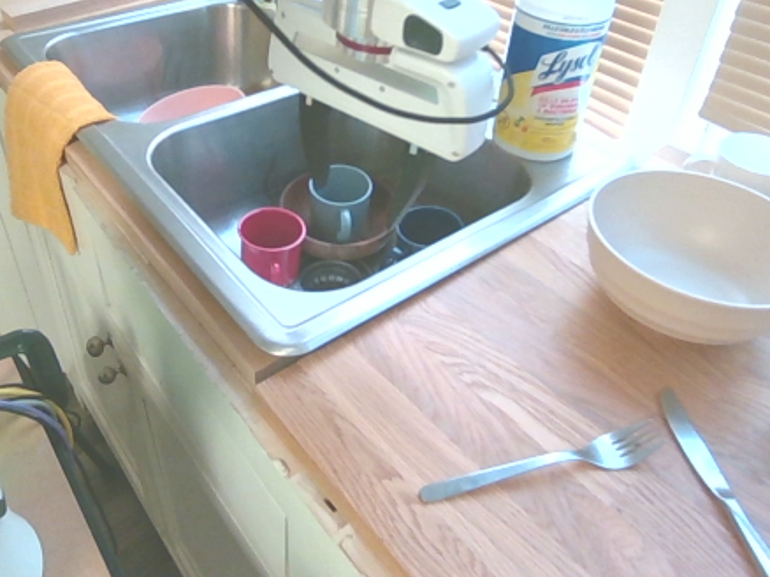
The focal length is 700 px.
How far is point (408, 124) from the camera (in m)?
0.513
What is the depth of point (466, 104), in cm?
46.8
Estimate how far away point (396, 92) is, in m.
0.510
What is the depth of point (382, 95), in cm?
51.9
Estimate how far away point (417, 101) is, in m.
0.500
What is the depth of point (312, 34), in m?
0.545
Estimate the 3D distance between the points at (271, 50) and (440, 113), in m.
0.162
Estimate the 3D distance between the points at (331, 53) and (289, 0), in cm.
5.4
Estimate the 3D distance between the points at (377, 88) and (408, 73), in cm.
3.1
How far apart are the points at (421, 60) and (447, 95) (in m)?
0.031
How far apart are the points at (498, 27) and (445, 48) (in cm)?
4.6
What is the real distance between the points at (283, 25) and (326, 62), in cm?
4.8
